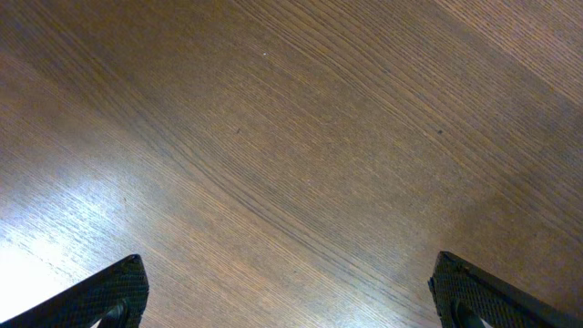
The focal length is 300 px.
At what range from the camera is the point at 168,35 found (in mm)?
295

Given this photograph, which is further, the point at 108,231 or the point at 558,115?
the point at 108,231

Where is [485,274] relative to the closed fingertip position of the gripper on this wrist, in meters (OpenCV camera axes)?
(0.051, -0.005, -0.019)

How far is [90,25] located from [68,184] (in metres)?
0.17

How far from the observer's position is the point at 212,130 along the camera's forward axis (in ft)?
1.01

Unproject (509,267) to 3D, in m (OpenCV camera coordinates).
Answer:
(0.223, 0.106, 0.302)

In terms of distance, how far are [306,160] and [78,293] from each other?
24.6 centimetres

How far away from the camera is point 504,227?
0.30m

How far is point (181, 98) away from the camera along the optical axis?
30.4 cm

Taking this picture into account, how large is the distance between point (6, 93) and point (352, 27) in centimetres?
37.5

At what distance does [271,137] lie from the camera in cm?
30.2

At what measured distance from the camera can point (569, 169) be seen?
282 mm

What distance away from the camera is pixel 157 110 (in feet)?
1.01

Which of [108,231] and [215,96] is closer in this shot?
[215,96]

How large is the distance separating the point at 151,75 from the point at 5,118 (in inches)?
7.10

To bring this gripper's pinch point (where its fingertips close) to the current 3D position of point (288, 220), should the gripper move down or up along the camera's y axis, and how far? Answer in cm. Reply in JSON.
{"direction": "down", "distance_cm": 2.5}

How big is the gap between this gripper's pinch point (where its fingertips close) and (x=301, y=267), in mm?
240

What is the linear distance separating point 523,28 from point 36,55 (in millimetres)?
484

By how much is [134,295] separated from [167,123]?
0.825 feet

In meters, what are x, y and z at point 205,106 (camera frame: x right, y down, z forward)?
(-0.090, -0.060, 0.303)

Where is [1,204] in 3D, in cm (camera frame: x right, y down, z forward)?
(-34.2, 4.7, 34.3)

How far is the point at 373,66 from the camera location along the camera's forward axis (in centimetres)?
28.3

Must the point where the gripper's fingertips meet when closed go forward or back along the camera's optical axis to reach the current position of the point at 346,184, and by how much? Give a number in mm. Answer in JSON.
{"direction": "forward", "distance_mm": 208}

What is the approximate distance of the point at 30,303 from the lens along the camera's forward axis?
0.36 m

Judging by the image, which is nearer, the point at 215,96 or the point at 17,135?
the point at 215,96
